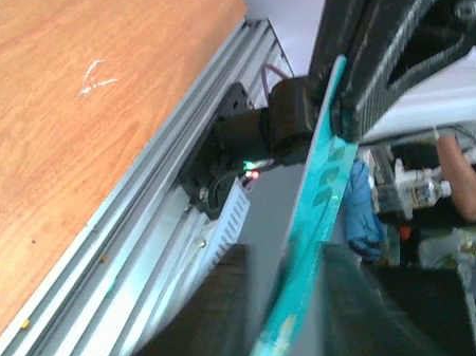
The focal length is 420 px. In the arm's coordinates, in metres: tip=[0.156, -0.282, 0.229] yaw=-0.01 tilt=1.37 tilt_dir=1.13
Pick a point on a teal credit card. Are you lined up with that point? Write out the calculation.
Teal credit card: at (331, 155)
Spot straight below the gripper: (285, 264)
Error right in the picture ≈ -0.007 m (measured in the arm's xy plane; from this camera angle, the point appears right of the landing spot)
Error up in the picture ≈ 0.022 m
Picture right, in the arm's axes = (cos(yaw), sin(yaw)) = (cos(-0.01), sin(-0.01)) = (1.000, -0.010)
Picture up, in the arm's axes = (-sin(yaw), cos(yaw)) = (0.010, 1.000)
Move = error right × picture right + error up × picture up = -0.007 × (1.000, -0.010) + 0.022 × (0.010, 1.000) = (-0.007, 0.022) m
Goal = tip + move = (0.156, -0.282) + (-0.007, 0.022) = (0.149, -0.260) m
Distance to move = √((-0.007)² + 0.022²) = 0.023 m
Lined up (within 0.02 m)? 0.023 ≥ 0.02, so no
